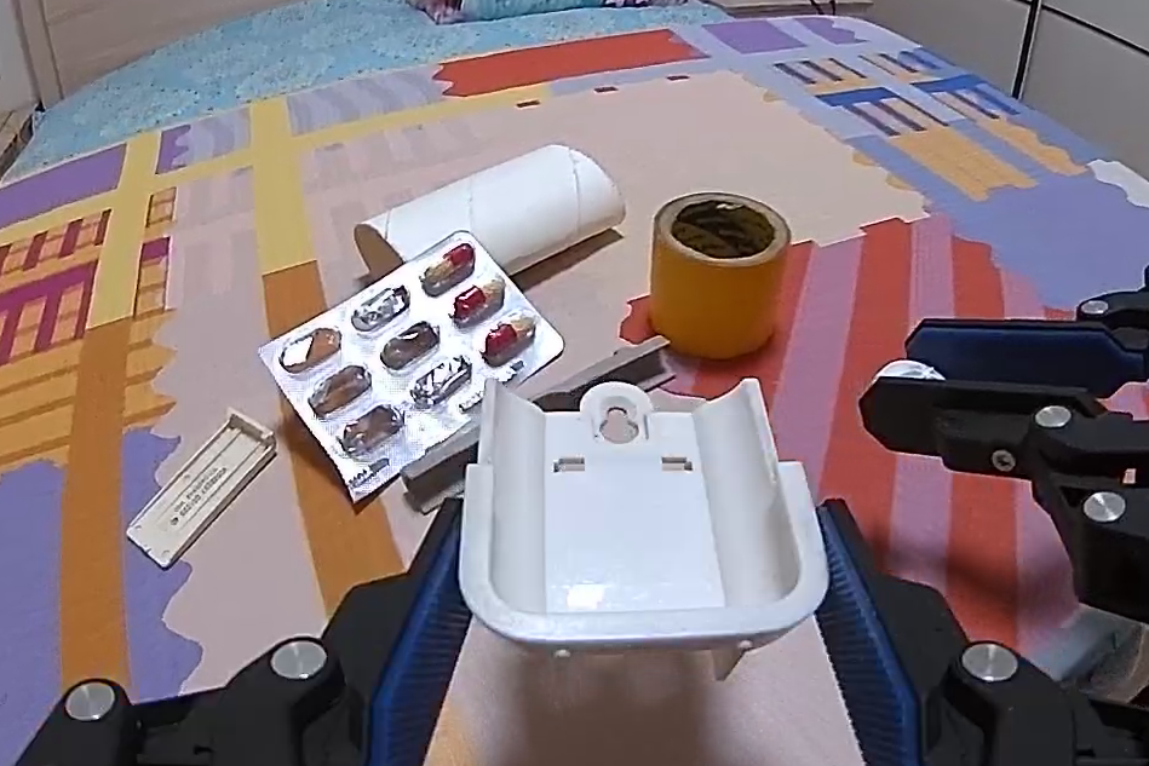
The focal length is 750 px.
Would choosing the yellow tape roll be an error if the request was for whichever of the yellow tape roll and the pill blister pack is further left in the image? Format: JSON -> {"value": "yes"}
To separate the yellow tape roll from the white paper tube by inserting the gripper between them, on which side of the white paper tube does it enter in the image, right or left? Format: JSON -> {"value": "right"}
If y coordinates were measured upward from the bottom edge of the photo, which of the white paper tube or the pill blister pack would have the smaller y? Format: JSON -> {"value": "the pill blister pack"}
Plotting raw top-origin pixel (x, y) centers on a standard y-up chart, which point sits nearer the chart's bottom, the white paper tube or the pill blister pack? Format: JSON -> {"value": "the white paper tube"}
